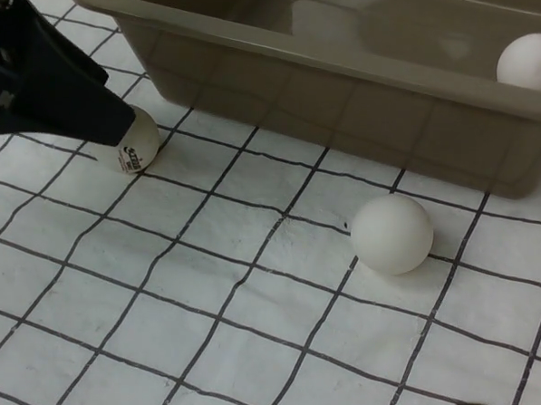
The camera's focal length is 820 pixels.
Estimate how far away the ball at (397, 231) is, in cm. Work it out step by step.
Real size ≈ 4.0 cm
Edges: (355, 253), (429, 216)
Apparent size = sqrt((429 - 355)^2 + (253 - 216)^2) = 83 px
Depth = focal length * real size / apparent size = 820 * 4.0 / 83 = 39.5 cm
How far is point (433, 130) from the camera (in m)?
0.414
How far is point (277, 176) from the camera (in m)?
0.473
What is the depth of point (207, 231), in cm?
45.2
